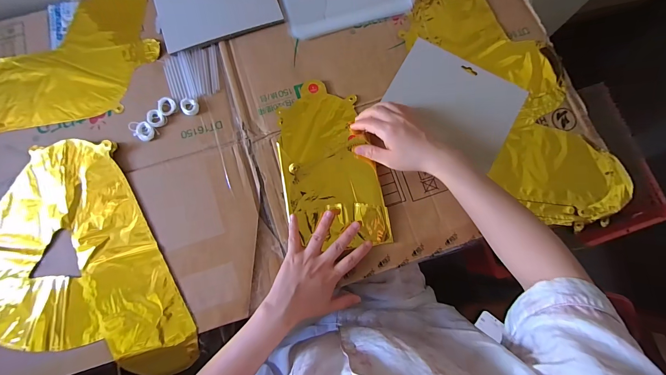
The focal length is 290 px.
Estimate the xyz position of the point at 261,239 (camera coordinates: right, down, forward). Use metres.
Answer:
(-0.104, 0.076, 0.428)

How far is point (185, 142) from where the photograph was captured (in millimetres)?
448

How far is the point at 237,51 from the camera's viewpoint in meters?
0.48

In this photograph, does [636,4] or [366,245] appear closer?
[366,245]

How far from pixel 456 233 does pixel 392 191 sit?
113 mm

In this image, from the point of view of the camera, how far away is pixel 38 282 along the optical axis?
0.41 meters

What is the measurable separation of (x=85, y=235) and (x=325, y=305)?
35.9 cm

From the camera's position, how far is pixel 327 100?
17.91 inches

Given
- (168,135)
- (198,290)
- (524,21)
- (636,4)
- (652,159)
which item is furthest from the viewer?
(652,159)

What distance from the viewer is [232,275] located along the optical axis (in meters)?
0.42

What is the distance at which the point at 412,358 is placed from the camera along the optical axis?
0.31 metres

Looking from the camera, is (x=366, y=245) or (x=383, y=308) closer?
(x=366, y=245)

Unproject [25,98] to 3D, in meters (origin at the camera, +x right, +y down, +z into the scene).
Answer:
(-0.489, -0.142, 0.467)

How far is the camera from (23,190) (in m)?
0.43

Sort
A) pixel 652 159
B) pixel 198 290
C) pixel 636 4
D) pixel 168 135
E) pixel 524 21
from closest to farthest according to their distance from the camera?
pixel 198 290 → pixel 168 135 → pixel 524 21 → pixel 636 4 → pixel 652 159

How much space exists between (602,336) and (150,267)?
0.53 metres

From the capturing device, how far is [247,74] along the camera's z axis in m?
0.47

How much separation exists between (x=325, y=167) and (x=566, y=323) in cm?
32.9

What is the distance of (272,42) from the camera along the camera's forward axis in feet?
1.58

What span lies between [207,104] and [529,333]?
20.65 inches

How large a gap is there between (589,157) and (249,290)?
54.6 cm

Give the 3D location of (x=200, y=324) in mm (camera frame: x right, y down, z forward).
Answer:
(-184, 189, 405)
